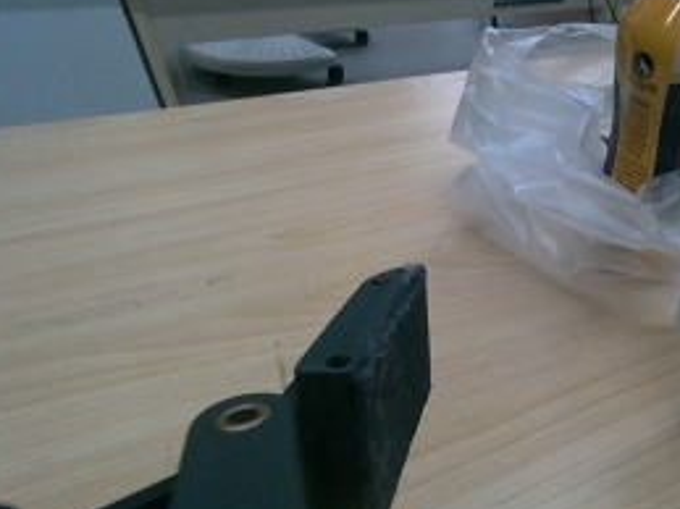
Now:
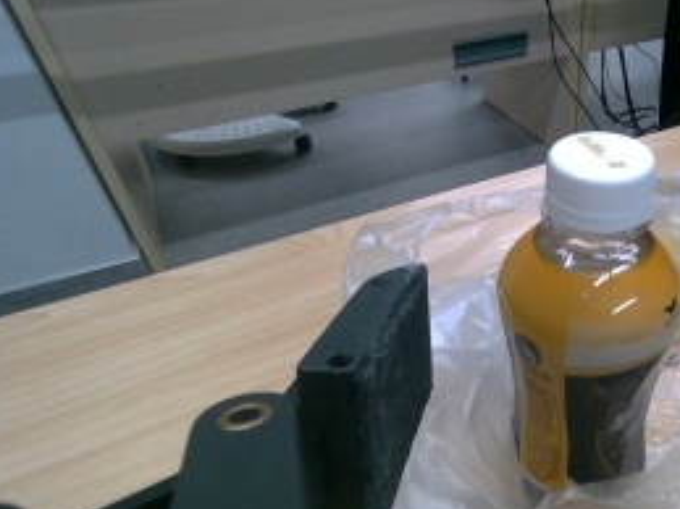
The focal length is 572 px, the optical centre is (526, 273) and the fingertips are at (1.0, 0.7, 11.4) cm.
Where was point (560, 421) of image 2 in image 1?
[654, 135]
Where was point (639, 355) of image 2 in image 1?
out of view
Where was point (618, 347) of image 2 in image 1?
out of view
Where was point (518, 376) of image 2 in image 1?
[622, 104]
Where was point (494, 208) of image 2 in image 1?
[586, 33]
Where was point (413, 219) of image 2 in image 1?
[521, 36]
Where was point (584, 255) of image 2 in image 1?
out of view
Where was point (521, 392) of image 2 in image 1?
[621, 120]
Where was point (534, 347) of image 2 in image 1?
[649, 59]
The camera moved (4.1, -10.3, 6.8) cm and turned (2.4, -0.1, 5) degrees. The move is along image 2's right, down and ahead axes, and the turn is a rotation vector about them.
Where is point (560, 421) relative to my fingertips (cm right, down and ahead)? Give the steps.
Match in image 1: (654, 135)
Lens distortion: small
Without the rotation = (654, 135) rotated by (-2.4, 0.1, -5) degrees = (642, 150)
Disparity in y = 150 - 421 = -271 px
Pixels from centre = 150 - 273 = -123 px
Depth = (focal length × move down - pixels from centre × move ahead) / disparity = (572 × (-10.3) - (-123) × 6.8) / (-271) = (-5891.6 - (-836.4)) / (-271) = -5055.2 / (-271) = 18.7 cm
Right of the camera = (x - centre x) × depth / focal length = (560 - 526) × 18.7 / 572 = 1.1 cm
Down from the camera = (y - centre y) × depth / focal length = (421 - 273) × 18.7 / 572 = 4.8 cm
Offset = (right, down, depth) - fingertips = (1.1, 4.8, 18.7) - (1.0, 0.7, 11.4) = (0.1, 4.1, 7.3) cm
Between the fingers? no
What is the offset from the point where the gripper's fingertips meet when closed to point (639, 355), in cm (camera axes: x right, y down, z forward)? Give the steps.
Match in image 1: out of view, so can't triangulate
Estimated depth ≈ 16.6 cm
Right of the camera = (x - centre x) × depth / focal length = (639 - 526) × 16.6 / 572 = 3.3 cm
Down from the camera = (y - centre y) × depth / focal length = (355 - 273) × 16.6 / 572 = 2.4 cm
Offset = (right, down, depth) - fingertips = (3.3, 2.4, 16.6) - (1.0, 0.7, 11.4) = (2.3, 1.7, 5.2) cm
Between the fingers? no
